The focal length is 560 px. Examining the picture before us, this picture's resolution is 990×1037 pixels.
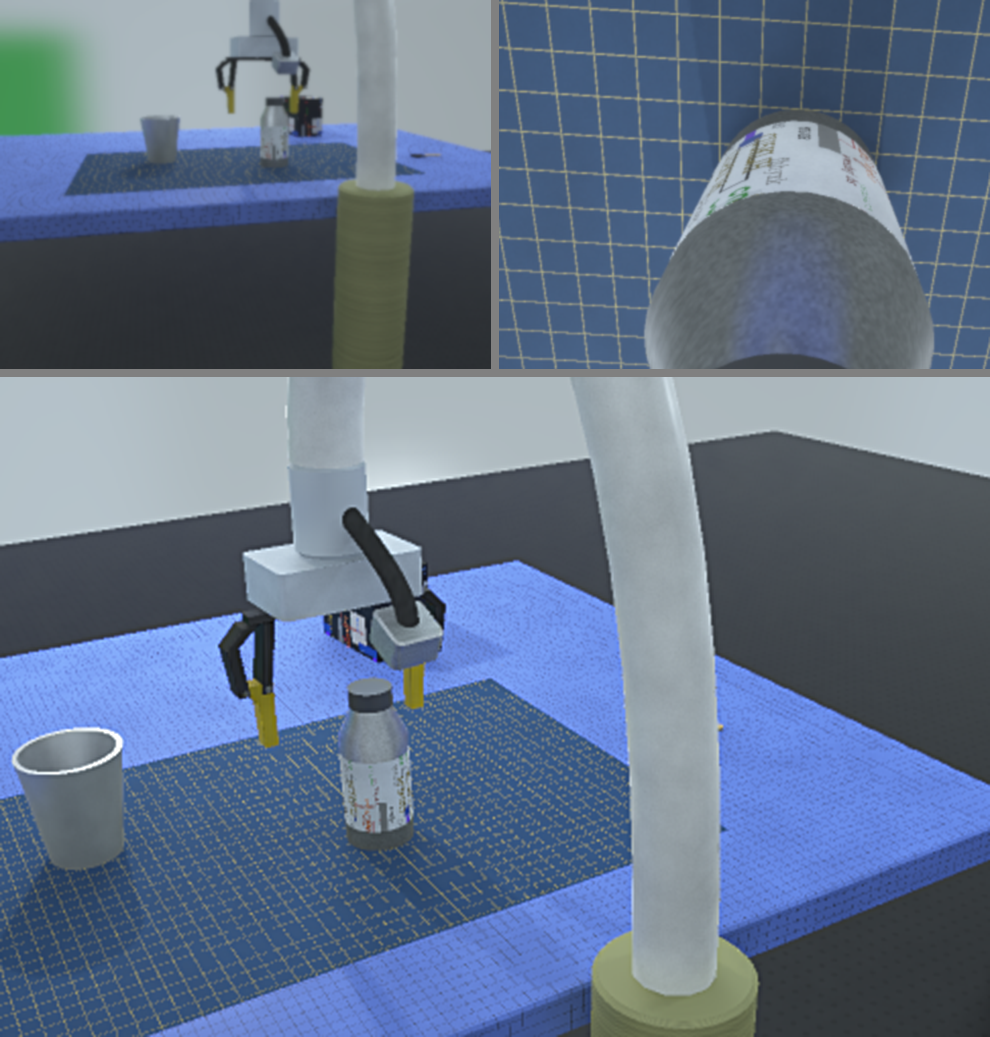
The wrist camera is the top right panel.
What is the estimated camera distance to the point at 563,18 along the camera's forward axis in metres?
0.155

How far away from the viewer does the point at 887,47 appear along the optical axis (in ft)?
0.483

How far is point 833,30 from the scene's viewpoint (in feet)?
0.484

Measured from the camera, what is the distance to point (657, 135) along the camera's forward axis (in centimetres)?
16.2

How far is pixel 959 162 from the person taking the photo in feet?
0.507

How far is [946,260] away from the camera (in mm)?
165

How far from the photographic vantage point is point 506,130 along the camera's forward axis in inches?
6.55

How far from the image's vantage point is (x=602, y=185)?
0.169 metres
